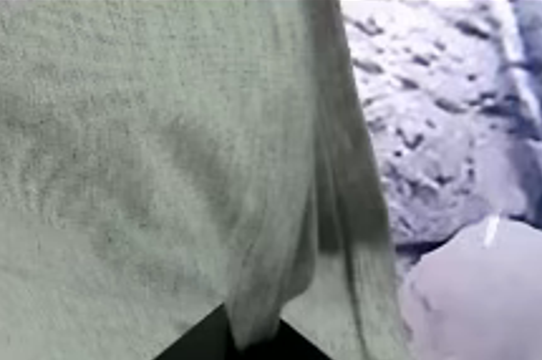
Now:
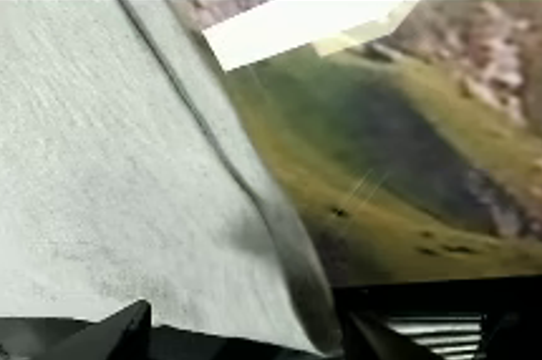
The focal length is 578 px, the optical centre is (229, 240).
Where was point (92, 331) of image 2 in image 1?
on the gripper
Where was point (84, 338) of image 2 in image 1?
on the gripper
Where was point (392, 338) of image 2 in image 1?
on the gripper
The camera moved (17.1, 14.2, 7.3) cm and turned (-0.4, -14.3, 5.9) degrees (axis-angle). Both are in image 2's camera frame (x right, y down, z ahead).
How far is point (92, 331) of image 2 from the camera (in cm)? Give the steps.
In image 1: it moves with the camera, so can't triangulate
Estimated depth ~ 14.0 cm
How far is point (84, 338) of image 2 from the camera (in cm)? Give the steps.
In image 1: it moves with the camera, so can't triangulate
Estimated depth ~ 13.4 cm
